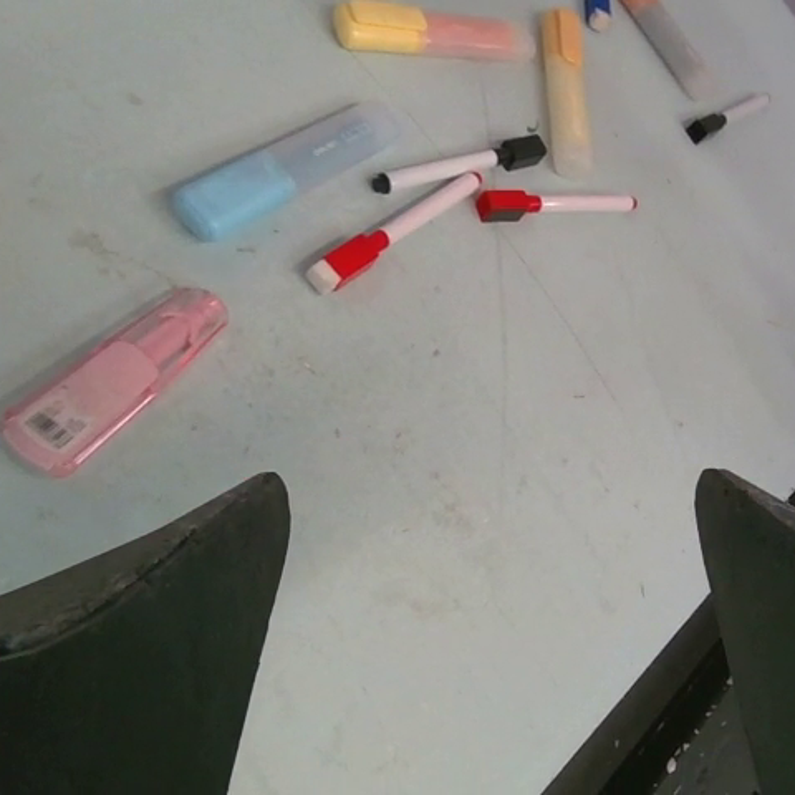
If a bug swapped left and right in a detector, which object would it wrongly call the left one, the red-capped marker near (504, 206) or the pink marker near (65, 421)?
the red-capped marker

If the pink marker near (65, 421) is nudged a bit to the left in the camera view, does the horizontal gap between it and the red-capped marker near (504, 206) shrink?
no

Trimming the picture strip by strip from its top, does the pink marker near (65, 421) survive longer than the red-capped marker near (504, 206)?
yes

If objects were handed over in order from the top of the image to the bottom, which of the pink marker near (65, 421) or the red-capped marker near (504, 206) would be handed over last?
the pink marker

